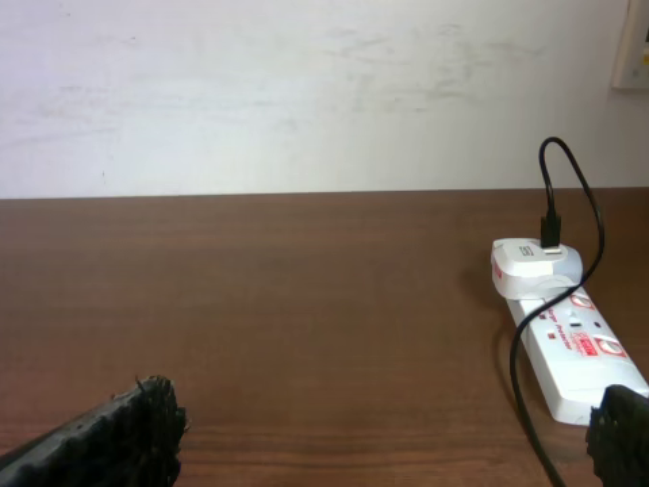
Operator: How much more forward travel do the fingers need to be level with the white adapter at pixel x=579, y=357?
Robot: 0.17m
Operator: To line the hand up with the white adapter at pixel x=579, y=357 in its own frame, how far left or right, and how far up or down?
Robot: right 0.13m and down 0.13m
